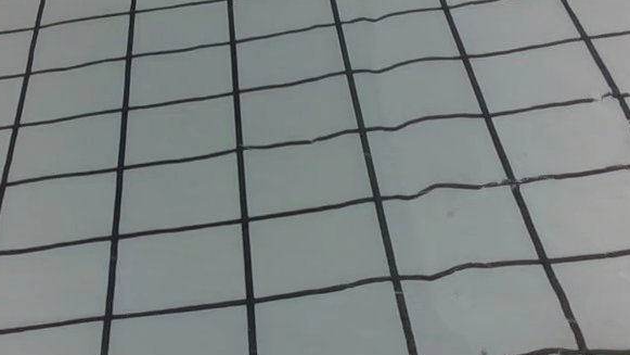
**Question:** How far away from the viewer does the surface at (427, 333) sit?
A: 29.8 centimetres
B: 53.2 centimetres
C: 94.8 centimetres
D: 169.1 centimetres
**Answer:** A

**Question:** Please identify which of the surface at (604, 284) and the surface at (508, 33) is nearest the camera.
A: the surface at (508, 33)
B: the surface at (604, 284)
**Answer:** B

**Question:** Find the distance between the surface at (23, 321) and the camera.
A: 55.1 centimetres
B: 31.6 centimetres
**Answer:** B

**Question:** i need the depth for the surface at (273, 206)
A: 21.4 centimetres
B: 8.1 centimetres
C: 34.8 centimetres
D: 13.2 centimetres
**Answer:** C

**Question:** How far apart, point to point, are the surface at (604, 284) and the surface at (508, 33)?
A: 20.9 centimetres
B: 14.2 centimetres
C: 30.7 centimetres
**Answer:** B

**Question:** How far is it from the surface at (282, 190) over to the surface at (306, 71)?
A: 3.7 centimetres
B: 7.4 centimetres
**Answer:** B

